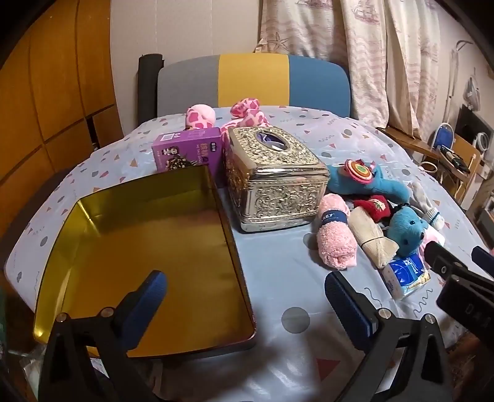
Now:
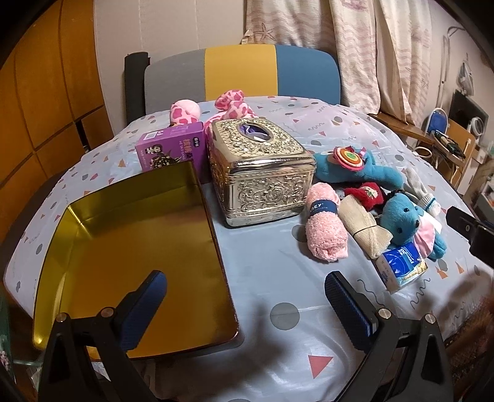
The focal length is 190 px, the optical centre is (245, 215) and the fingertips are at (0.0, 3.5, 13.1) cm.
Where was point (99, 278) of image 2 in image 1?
[105, 276]
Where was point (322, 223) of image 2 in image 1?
[333, 232]
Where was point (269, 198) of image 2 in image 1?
[284, 206]
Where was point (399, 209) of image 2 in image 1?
[406, 221]
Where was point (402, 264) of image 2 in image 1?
[407, 274]
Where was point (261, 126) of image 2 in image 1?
[277, 135]
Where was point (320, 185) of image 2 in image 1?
[331, 195]
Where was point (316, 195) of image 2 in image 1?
[327, 205]
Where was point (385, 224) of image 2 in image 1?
[391, 235]
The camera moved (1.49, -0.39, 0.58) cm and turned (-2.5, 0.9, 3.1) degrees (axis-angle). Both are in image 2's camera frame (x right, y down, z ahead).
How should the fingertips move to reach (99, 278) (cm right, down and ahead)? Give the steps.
Same point in image 1: (105, 276)
Lens distortion: too large to triangulate
Estimated depth ≈ 20.1 cm
Right of the camera ≈ -20.9 cm
Down from the camera ≈ 8.9 cm
From the fingertips = (right, down, depth) − fingertips = (-20.9, 8.9, 20.1) − (0.0, 3.5, 13.1) = (-20.9, 5.4, 7.0) cm
Would closing now pinch that exact spot? no
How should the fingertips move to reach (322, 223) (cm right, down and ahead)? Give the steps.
Same point in image 1: (333, 232)
Lens distortion: small
Corrected for the turn = (333, 232) rotated by (2.5, -0.9, -3.1) degrees = (330, 219)
Disparity in x = 330 − 322 = 8 px, too small to triangulate
Estimated depth ≈ 21.8 cm
Right of the camera ≈ 9.3 cm
Down from the camera ≈ 1.0 cm
From the fingertips = (right, down, depth) − fingertips = (9.3, 1.0, 21.8) − (0.0, 3.5, 13.1) = (9.3, -2.5, 8.7) cm
Would closing now pinch that exact spot? no
